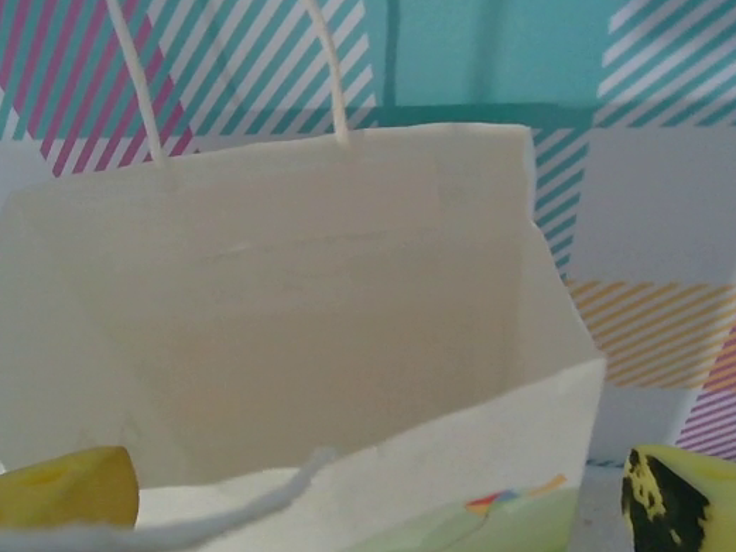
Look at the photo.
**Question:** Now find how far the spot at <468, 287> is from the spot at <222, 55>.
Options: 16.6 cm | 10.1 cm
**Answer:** 16.6 cm

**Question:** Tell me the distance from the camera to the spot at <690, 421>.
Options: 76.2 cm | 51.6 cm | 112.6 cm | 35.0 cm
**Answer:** 35.0 cm

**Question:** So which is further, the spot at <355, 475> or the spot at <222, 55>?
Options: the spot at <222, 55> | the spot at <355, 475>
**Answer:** the spot at <222, 55>

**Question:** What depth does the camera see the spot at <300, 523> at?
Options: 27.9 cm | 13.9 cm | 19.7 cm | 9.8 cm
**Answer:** 13.9 cm

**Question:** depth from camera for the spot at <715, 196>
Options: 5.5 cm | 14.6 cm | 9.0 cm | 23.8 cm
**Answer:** 23.8 cm

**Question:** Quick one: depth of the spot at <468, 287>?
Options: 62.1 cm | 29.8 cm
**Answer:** 29.8 cm

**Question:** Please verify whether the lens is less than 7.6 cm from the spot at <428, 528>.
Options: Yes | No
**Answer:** No

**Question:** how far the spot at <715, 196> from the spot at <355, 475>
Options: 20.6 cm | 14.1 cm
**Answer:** 20.6 cm

